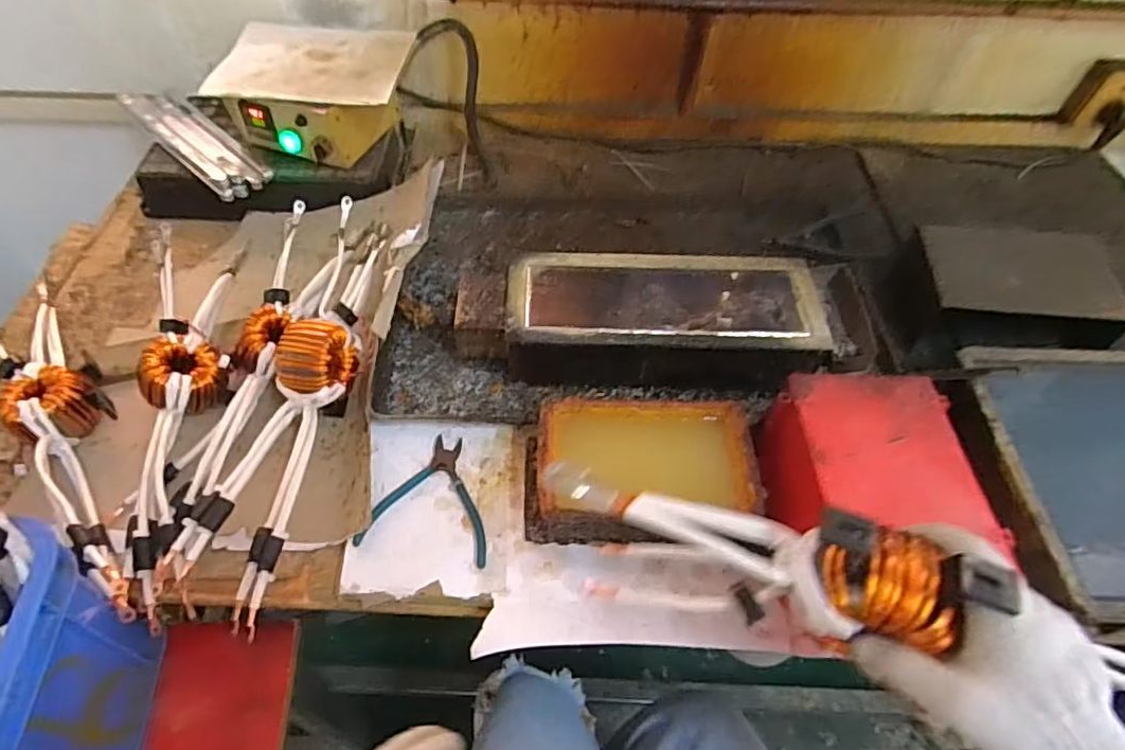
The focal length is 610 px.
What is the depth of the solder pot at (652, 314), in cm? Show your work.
Edge pixels: (505, 320), (832, 330)
Real span across the line of sight ≈ 37.4 cm
Span in pixels = sqrt((832 - 505)^2 + (330 - 320)^2) = 327 px
Depth = focal length * real span / span in pixels = 610 * 37.4 / 327 = 69.8 cm
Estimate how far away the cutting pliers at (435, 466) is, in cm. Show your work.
Edge pixels: (351, 542), (487, 542)
Real span across the line of sight ≈ 13.7 cm
Span in pixels = 487 - 351 = 136 px
Depth = focal length * real span / span in pixels = 610 * 13.7 / 136 = 61.4 cm
